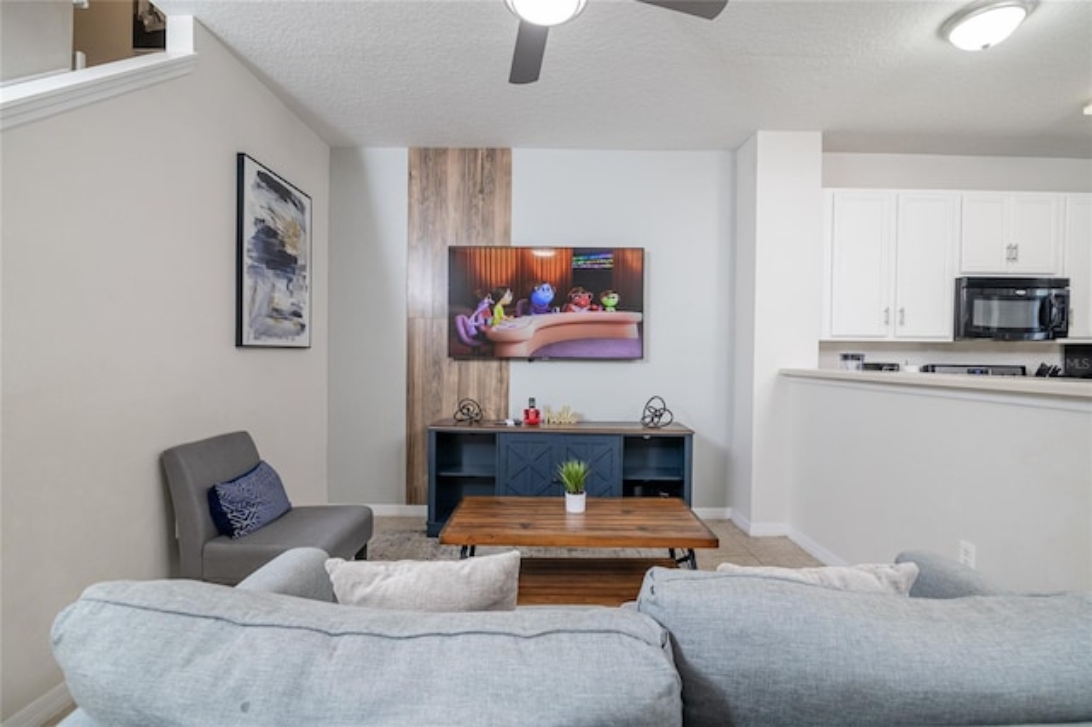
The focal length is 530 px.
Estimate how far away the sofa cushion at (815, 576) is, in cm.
96.5
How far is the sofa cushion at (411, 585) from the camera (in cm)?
96.4
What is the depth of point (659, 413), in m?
3.928
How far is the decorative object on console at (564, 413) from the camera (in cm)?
377.2
